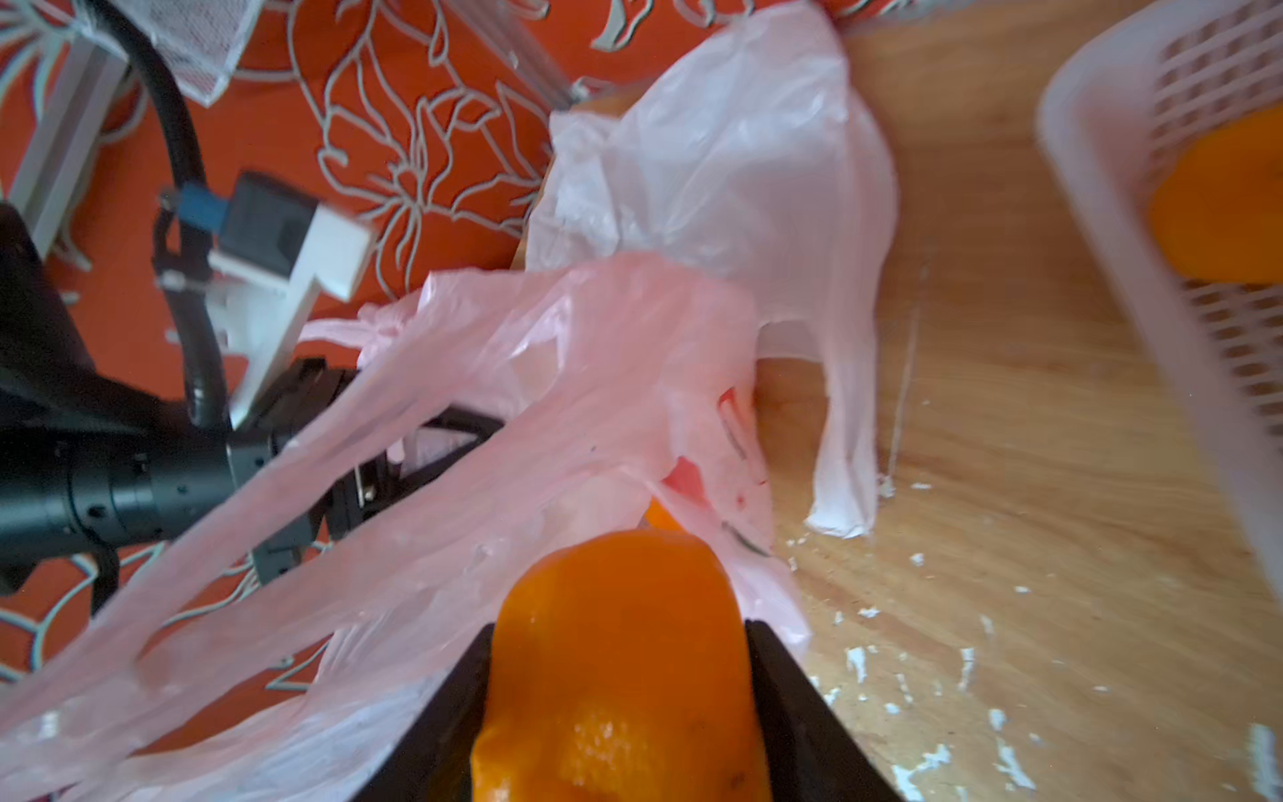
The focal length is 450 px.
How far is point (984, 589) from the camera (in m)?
0.264
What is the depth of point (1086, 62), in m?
0.211
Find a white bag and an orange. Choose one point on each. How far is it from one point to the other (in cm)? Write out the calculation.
White bag: pixel (742, 174), depth ≈ 40.6 cm
Orange: pixel (621, 716), depth ≈ 6.9 cm
Gap across the image ≈ 25.2 cm
Depth gap = 40.6 - 6.9 = 33.7 cm
Straight-line distance = √(gap across the image² + depth gap²) = √(25.2² + 33.7²) = 42.1 cm
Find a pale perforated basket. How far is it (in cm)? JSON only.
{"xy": [1133, 112], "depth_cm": 22.2}
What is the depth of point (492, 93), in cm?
66.5
